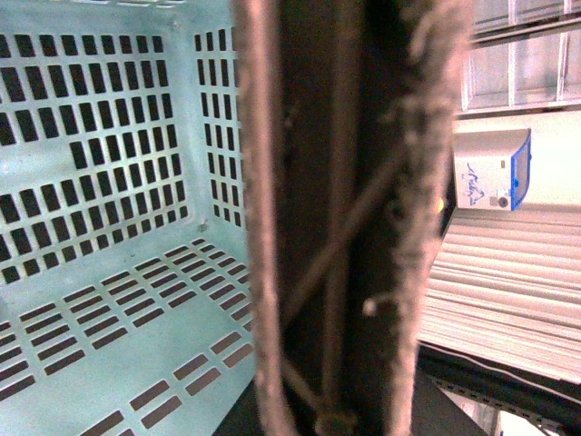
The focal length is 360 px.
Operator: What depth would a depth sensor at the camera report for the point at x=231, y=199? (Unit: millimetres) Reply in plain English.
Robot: The camera depth at the point at x=231, y=199 is 323mm.
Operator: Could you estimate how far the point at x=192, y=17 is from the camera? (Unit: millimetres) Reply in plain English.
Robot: The distance from the camera to the point at x=192, y=17 is 270mm.
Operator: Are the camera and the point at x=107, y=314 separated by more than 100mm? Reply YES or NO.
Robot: YES.
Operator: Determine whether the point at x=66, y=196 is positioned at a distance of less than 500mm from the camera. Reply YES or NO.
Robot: YES.
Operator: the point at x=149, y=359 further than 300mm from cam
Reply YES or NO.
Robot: NO.
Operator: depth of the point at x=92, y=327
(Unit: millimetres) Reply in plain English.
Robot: The camera is separated from the point at x=92, y=327 by 258mm.
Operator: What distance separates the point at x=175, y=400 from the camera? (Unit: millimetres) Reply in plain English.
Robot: Relative to the camera, the point at x=175, y=400 sits at a depth of 219mm.
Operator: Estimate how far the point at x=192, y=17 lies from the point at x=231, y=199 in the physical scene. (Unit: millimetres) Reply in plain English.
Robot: distance from the point at x=231, y=199 to the point at x=192, y=17 is roughly 145mm
